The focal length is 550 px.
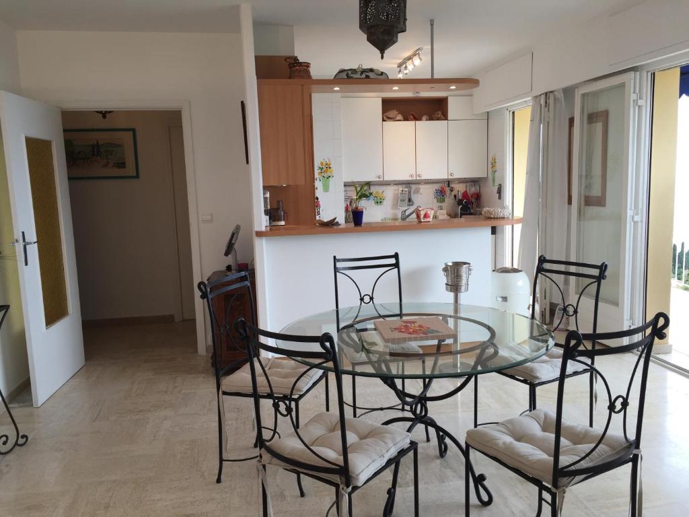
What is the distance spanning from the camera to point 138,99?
4137 mm

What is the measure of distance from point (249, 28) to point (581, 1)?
7.45ft

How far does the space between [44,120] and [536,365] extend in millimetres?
3554

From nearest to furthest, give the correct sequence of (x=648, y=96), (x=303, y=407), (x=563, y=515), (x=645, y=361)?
(x=645, y=361) < (x=563, y=515) < (x=303, y=407) < (x=648, y=96)

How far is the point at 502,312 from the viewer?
281 centimetres

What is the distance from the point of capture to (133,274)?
18.0 feet

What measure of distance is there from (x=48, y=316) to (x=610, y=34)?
176 inches

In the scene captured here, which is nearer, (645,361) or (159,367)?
(645,361)

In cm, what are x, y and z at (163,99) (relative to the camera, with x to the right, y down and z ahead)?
(-138, -122, 418)

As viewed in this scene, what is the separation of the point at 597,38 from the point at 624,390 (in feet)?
8.48

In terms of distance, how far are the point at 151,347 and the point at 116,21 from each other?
2.58 m

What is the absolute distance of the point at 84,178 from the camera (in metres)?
5.25

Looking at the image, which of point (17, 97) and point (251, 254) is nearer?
point (17, 97)

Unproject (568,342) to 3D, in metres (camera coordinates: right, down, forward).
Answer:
(0.68, 0.26, 1.67)

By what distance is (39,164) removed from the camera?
378 cm

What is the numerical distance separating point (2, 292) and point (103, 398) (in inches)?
37.7

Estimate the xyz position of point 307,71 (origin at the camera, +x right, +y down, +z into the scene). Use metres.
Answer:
(-0.27, -1.37, 3.99)

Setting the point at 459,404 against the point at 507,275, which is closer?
the point at 459,404

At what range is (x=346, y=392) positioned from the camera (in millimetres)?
3578

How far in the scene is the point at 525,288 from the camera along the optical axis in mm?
4453

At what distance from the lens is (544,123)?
4.89 m

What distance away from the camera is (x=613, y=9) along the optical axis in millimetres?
3918

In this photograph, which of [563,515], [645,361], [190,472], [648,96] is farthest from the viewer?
[648,96]
